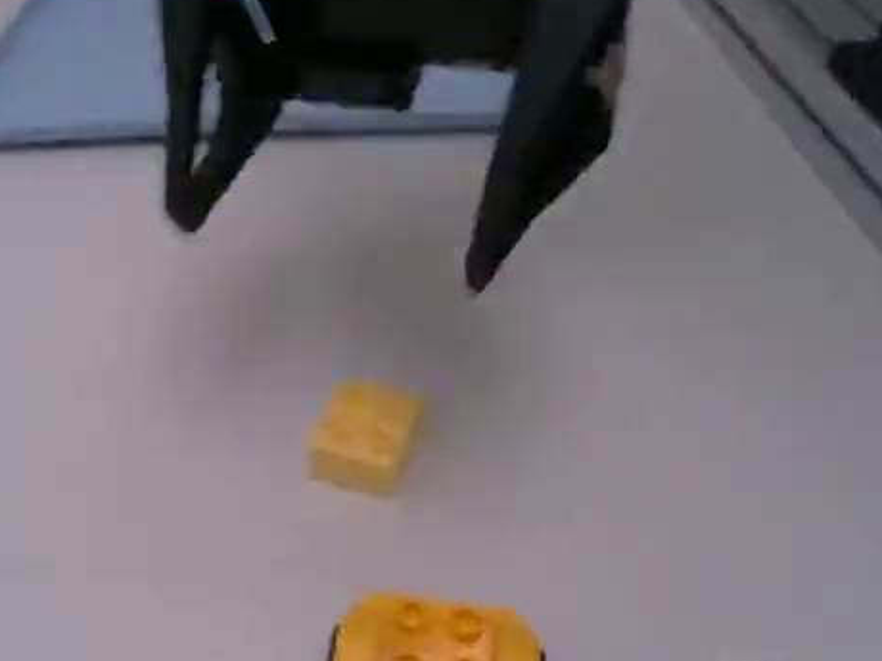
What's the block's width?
0.036 m
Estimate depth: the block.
0.271 m
